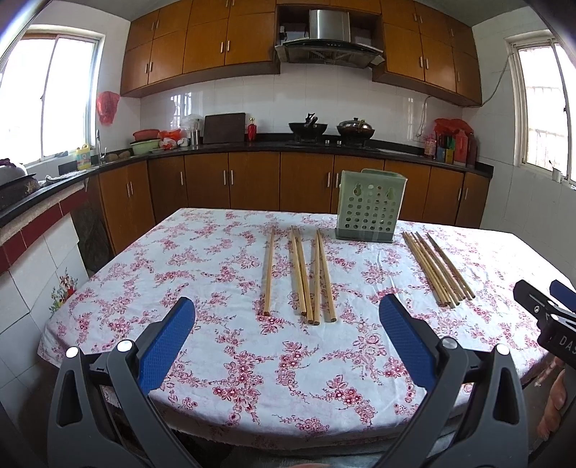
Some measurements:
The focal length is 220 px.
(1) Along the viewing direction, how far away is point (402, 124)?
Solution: 1.808 metres or so.
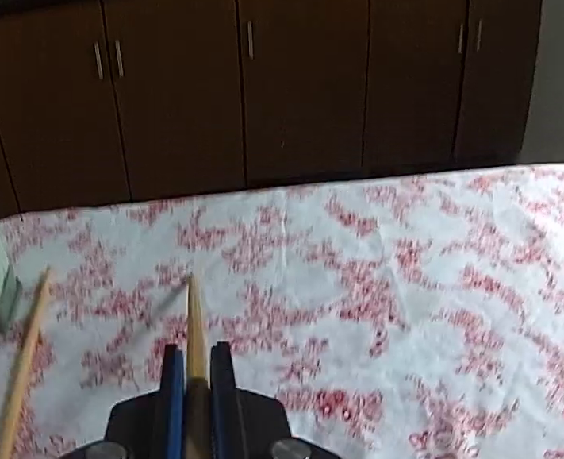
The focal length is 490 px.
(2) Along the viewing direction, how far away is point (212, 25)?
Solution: 1.310 metres or so.
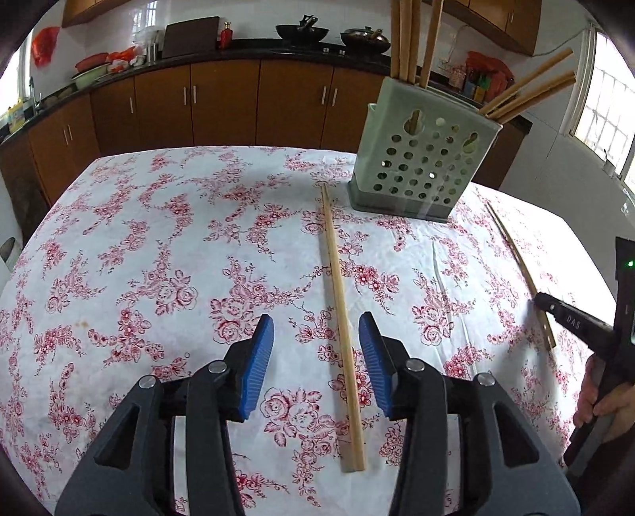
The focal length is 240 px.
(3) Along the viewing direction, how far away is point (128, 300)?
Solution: 0.145 metres or so.
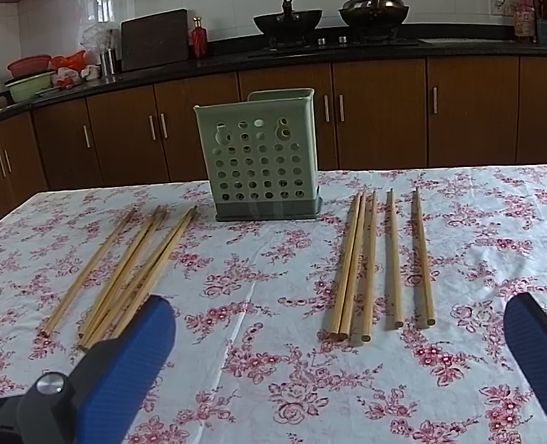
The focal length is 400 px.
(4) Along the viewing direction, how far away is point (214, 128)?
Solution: 0.438 metres or so.
